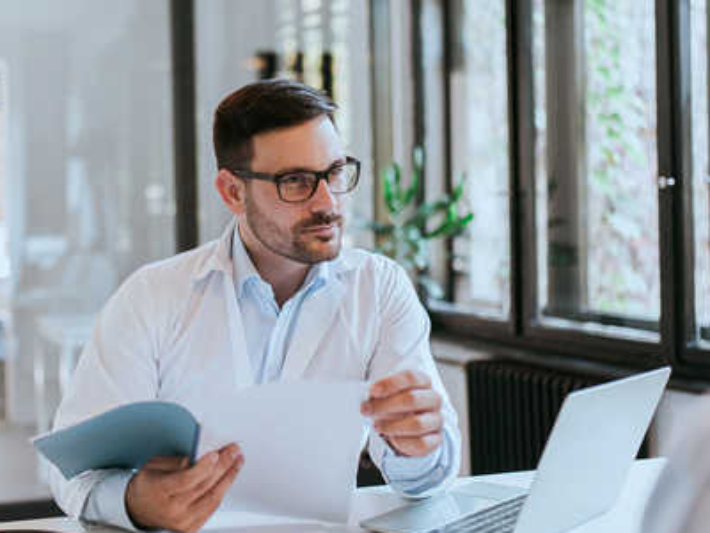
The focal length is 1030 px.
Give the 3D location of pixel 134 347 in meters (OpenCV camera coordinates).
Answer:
(-0.38, 0.14, 1.76)

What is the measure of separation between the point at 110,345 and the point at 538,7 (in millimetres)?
2472

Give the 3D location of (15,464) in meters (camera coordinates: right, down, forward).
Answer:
(-1.35, 0.79, 4.01)

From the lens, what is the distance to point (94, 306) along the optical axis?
4.14 m

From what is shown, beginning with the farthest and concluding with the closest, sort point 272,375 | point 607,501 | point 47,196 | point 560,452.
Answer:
point 47,196
point 272,375
point 607,501
point 560,452

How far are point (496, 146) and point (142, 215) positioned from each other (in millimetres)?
1460

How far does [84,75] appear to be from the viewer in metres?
4.07

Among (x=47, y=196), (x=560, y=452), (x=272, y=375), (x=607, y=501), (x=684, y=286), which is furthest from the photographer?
(x=47, y=196)

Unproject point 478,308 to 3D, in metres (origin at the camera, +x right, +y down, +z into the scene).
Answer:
(0.49, 0.17, 4.19)

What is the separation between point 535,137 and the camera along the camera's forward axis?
3.72 m

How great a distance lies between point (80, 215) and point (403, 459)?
2.76 metres

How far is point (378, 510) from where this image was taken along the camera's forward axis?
162 centimetres

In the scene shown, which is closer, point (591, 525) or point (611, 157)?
point (591, 525)

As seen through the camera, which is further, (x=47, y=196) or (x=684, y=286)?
(x=47, y=196)

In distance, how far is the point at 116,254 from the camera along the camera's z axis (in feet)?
13.7

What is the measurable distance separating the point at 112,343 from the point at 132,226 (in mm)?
2528

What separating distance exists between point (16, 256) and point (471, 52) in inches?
78.7

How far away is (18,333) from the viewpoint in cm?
403

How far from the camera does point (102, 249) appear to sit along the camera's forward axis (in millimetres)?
4147

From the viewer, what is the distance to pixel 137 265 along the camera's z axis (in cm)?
417

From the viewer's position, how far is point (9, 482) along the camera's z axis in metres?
3.99

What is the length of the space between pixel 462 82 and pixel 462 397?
1.27 metres

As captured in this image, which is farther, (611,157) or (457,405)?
(457,405)
